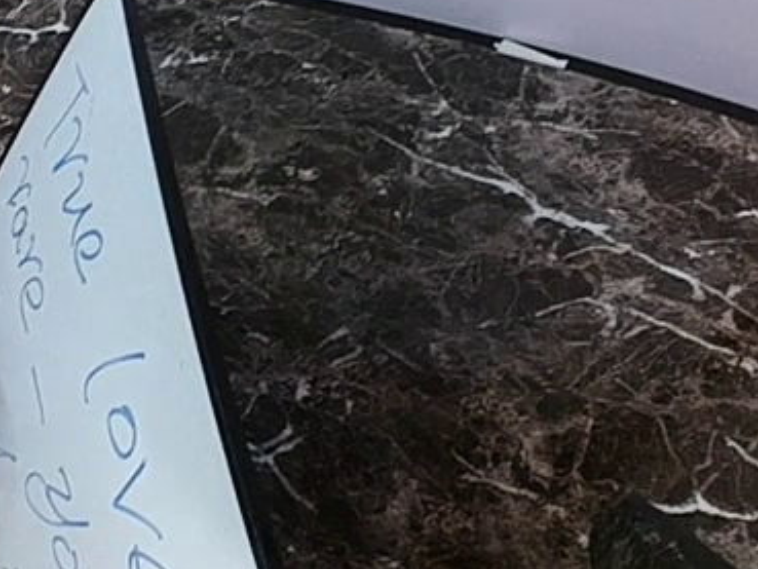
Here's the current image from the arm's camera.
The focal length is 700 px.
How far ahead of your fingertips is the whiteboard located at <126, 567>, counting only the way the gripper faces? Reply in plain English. In the gripper's forward direction, the gap from the tips to the whiteboard located at <126, 567> measures 73 millimeters.
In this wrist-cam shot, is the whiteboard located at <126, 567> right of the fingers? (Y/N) N.
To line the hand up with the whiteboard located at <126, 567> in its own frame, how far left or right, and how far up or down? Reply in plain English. Aligning the claw with the whiteboard located at <126, 567> in the gripper's frame takes 56 millimeters to the left and 123 millimeters down.
